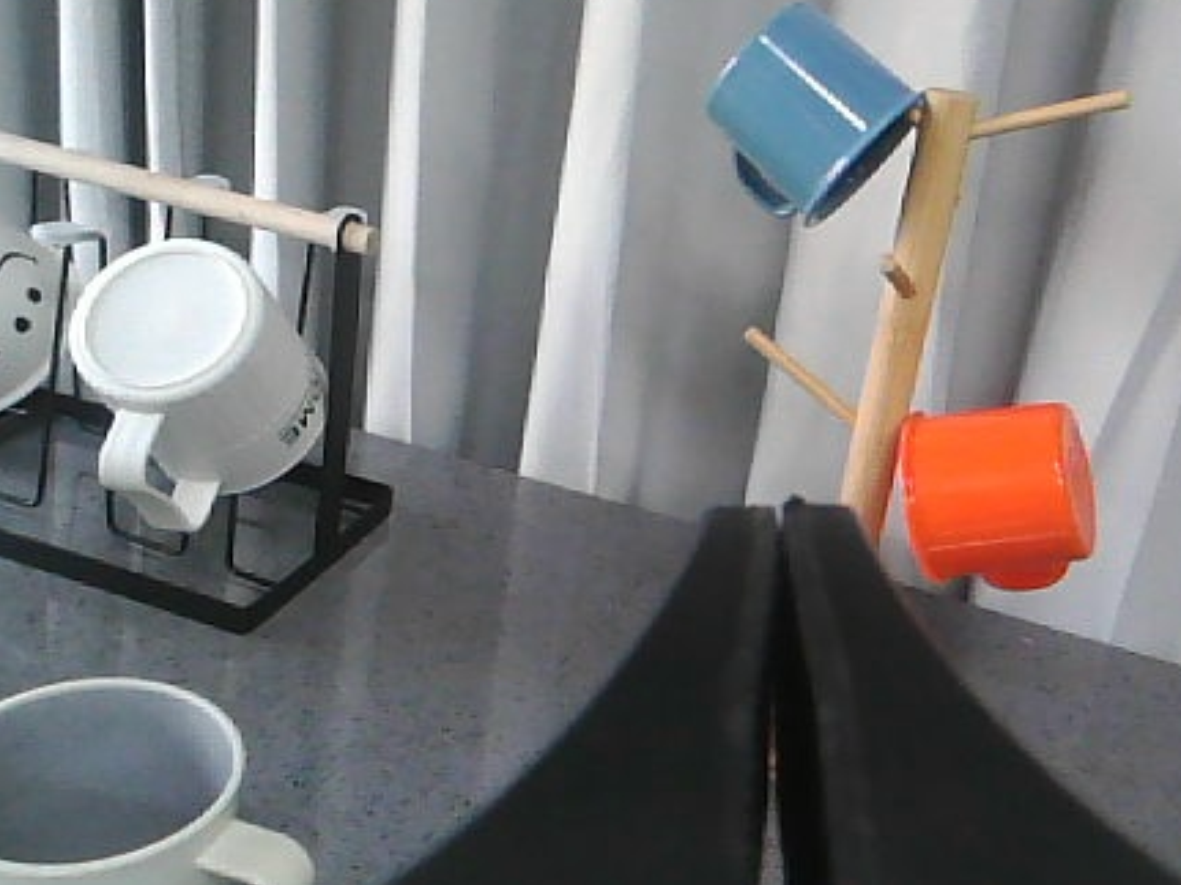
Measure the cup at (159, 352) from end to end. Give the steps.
Real span ≈ 11.3 cm
Endpoints: (102, 274), (257, 486)
Apparent span = √((257 - 102)² + (486 - 274)²) = 263 px
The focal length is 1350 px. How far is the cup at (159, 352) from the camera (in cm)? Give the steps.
Distance = focal length · real span / apparent span = 1350 · 11.3 / 263 = 58.0 cm
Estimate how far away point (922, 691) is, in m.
0.081
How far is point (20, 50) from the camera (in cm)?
81.5
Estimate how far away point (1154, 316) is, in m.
0.652
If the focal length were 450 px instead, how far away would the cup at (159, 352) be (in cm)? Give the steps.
Distance = focal length · real span / apparent span = 450 · 11.3 / 263 = 19.3 cm
